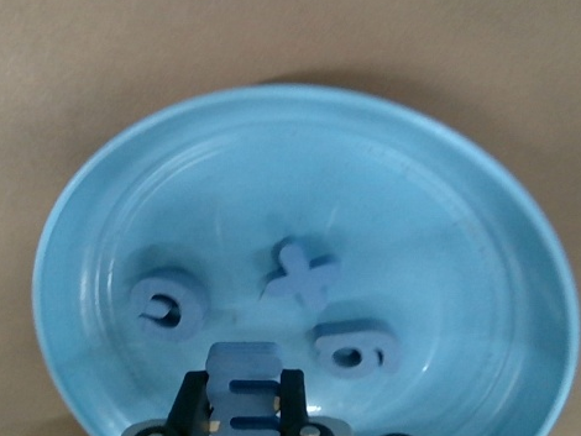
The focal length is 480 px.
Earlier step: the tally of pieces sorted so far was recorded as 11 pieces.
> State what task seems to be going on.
A gripper seems to be picking up or placing small character-shaped pieces on a plate.
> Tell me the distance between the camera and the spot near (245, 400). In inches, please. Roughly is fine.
6 inches
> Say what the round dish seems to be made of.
It seems to be made of smooth, slightly shiny plastic.
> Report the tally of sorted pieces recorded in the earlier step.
11 pieces
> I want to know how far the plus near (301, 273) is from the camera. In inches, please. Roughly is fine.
7 inches
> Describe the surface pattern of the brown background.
It is plain brown with no bold pattern.
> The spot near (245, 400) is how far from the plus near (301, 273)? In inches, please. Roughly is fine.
2 inches
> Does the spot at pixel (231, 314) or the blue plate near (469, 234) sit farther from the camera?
the spot at pixel (231, 314)
